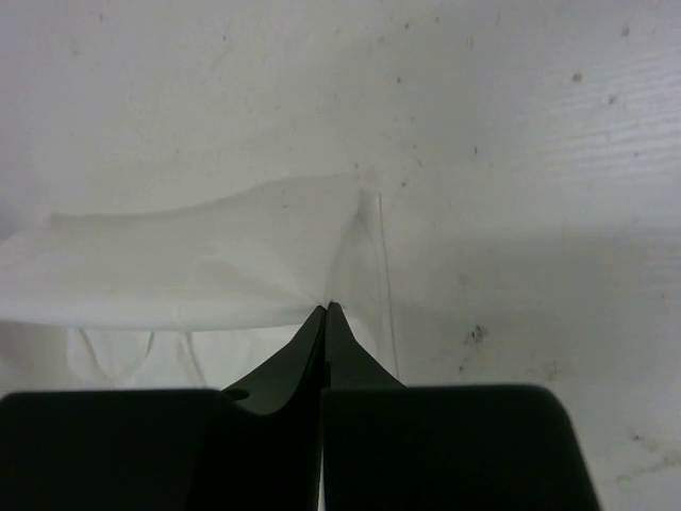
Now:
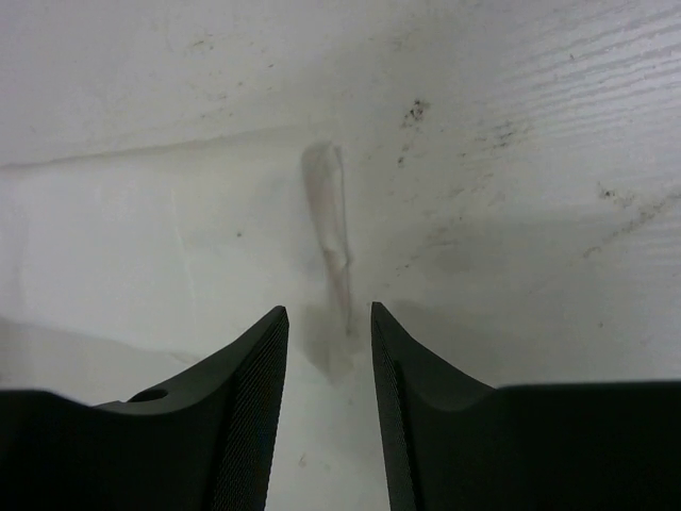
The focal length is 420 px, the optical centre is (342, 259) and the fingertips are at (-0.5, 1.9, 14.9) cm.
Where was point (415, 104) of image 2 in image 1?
[476, 329]
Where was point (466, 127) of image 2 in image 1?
[519, 357]
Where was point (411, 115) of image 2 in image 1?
[472, 336]
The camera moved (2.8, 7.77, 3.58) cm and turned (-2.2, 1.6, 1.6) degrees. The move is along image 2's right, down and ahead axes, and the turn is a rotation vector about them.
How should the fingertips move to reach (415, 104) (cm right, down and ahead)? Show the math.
Same point in image 1: (476, 329)
Lens distortion: small
Without the rotation = (476, 329) rotated by (2.2, -1.6, -1.6) degrees = (464, 308)
Disparity in y = 308 - 104 = 204 px
Pixels from centre = 308 - 259 = 49 px
Depth = (focal length × move down - pixels from centre × move ahead) / disparity = (420 × 7.77 - 49 × 3.58) / 204 = (3263.4 - 175.42) / 204 = 3087.98 / 204 = 15.1 cm
Right of the camera = (x - centre x) × depth / focal length = (415 - 342) × 15.1 / 420 = 2.6 cm
Down from the camera = (y - centre y) × depth / focal length = (104 - 259) × 15.1 / 420 = -5.6 cm
Offset = (right, down, depth) - fingertips = (2.6, -5.6, 15.1) - (-0.5, 1.9, 14.9) = (3.1, -7.5, 0.2) cm
Between the fingers? no
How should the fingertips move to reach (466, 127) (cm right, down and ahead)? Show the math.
Same point in image 1: (519, 357)
Lens distortion: small
Without the rotation = (519, 357) rotated by (2.2, -1.6, -1.6) degrees = (506, 334)
Disparity in y = 334 - 127 = 207 px
Pixels from centre = 334 - 259 = 75 px
Depth = (focal length × move down - pixels from centre × move ahead) / disparity = (420 × 7.77 - 75 × 3.58) / 207 = (3263.4 - 268.5) / 207 = 2994.9 / 207 = 14.5 cm
Right of the camera = (x - centre x) × depth / focal length = (466 - 342) × 14.5 / 420 = 4.3 cm
Down from the camera = (y - centre y) × depth / focal length = (127 - 259) × 14.5 / 420 = -4.6 cm
Offset = (right, down, depth) - fingertips = (4.3, -4.6, 14.5) - (-0.5, 1.9, 14.9) = (4.8, -6.5, -0.4) cm
Between the fingers? no
